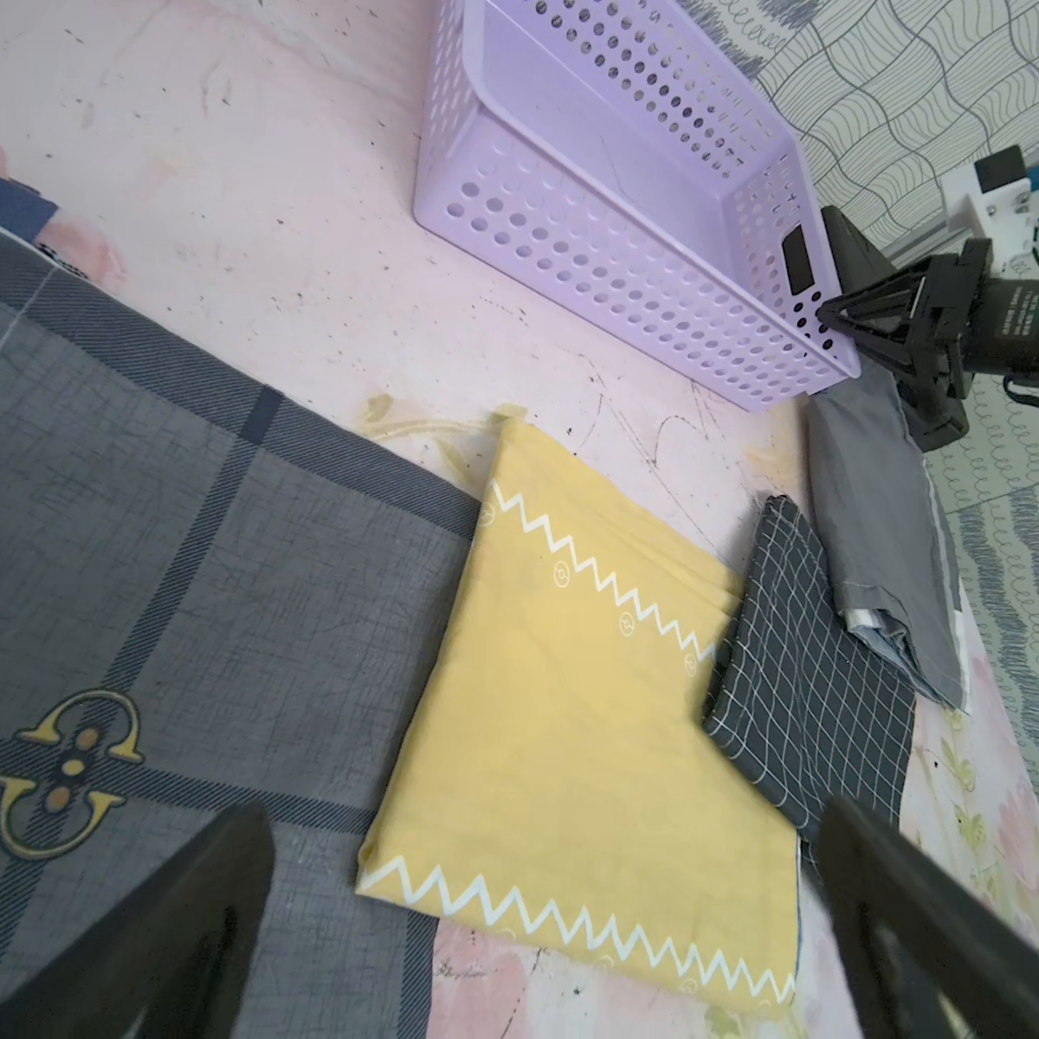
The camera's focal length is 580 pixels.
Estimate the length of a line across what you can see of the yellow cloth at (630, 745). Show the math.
True span ≈ 20.6 cm
Opposite edges: (566, 954), (693, 545)
Apparent span = √((693 − 566)² + (954 − 545)²) = 428 px
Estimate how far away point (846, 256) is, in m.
0.57
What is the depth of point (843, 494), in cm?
47.2
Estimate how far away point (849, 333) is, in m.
0.43
